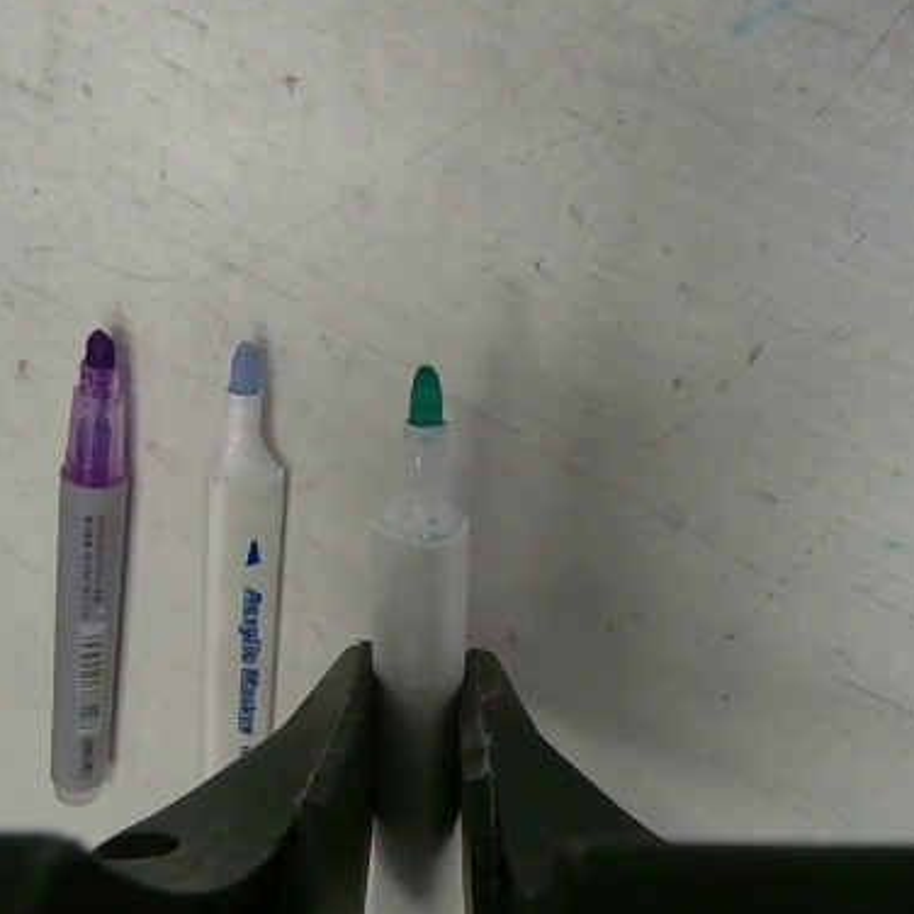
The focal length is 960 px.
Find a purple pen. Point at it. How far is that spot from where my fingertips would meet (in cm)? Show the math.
Where the fingertips would meet: pixel (421, 674), depth: about 14.9 cm
Purple pen: pixel (91, 518), depth: about 16.1 cm
Ahead = object depth - fingertip depth = 16.1 - 14.9 = 1.2 cm
Right of the fingertips: about -5.7 cm
Down from the fingertips: about -2.5 cm
Total distance = sqrt(ahead^2 + right^2 + down^2) = sqrt(1.2^2 + (-5.7)^2 + (-2.5)^2) = 6.3 cm
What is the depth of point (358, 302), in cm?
13.7
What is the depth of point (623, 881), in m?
0.034
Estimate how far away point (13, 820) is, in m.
0.230
